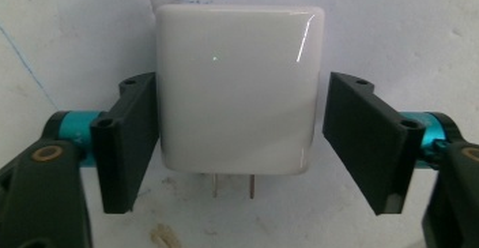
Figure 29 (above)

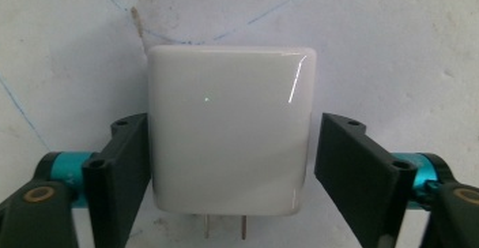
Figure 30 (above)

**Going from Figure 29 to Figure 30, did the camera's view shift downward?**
no

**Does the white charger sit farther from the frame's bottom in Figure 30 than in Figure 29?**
no

